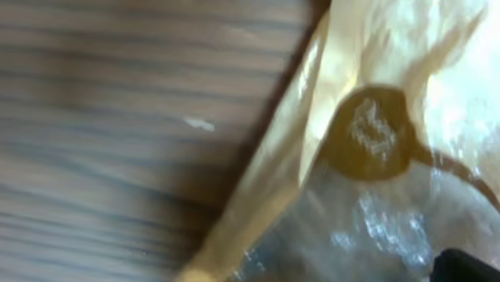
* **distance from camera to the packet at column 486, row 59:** 12.9 centimetres.
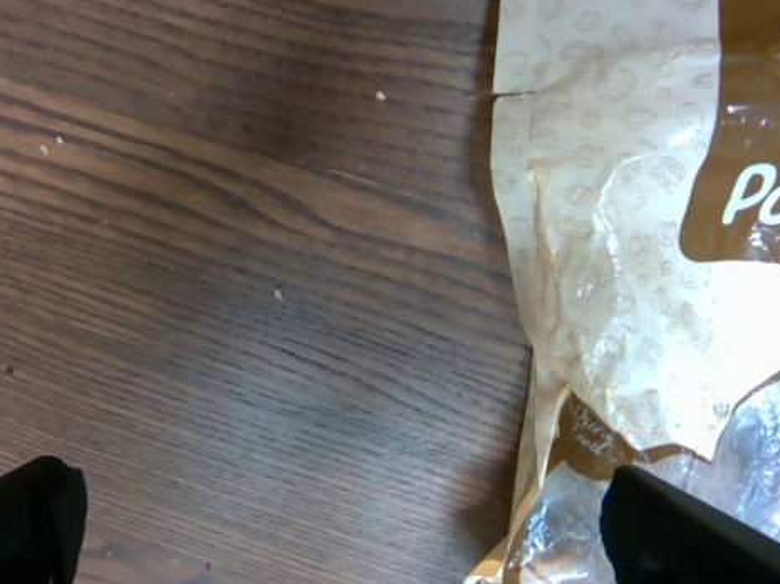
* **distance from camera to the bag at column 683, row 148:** 11.2 centimetres.
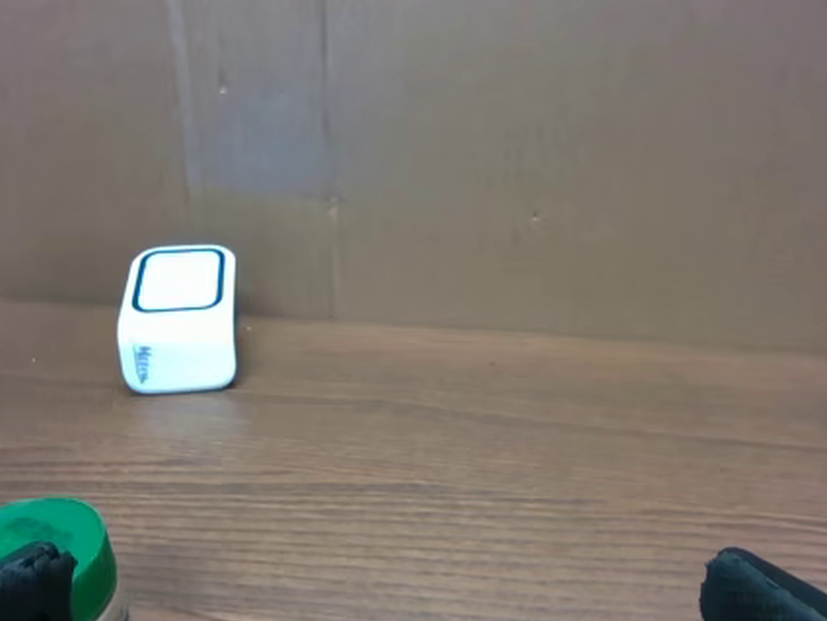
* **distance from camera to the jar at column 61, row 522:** 25.5 centimetres.
